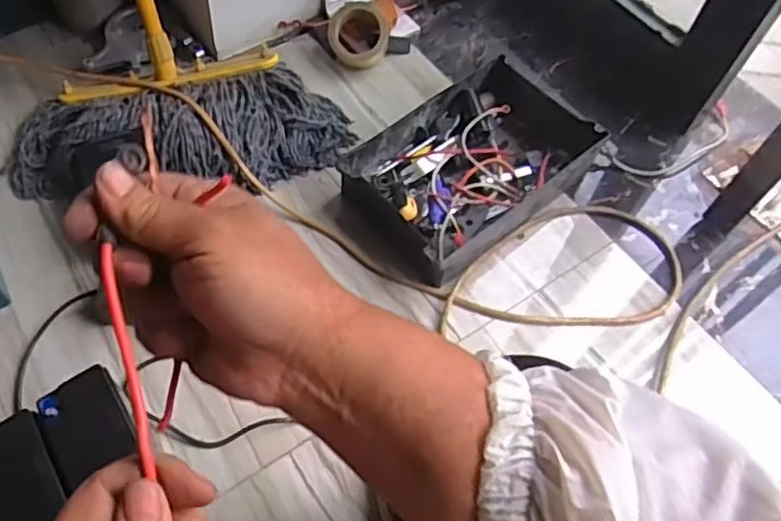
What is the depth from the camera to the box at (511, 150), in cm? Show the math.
Edge pixels: (380, 235), (560, 95)
Real size across the view: about 32.8 cm
Size in pixels = sqrt((560 - 380)^2 + (235 - 95)^2) = 228 px
Focal length: about 690 px
Distance from the camera = focal length * real size / size in pixels = 690 * 32.8 / 228 = 99.3 cm
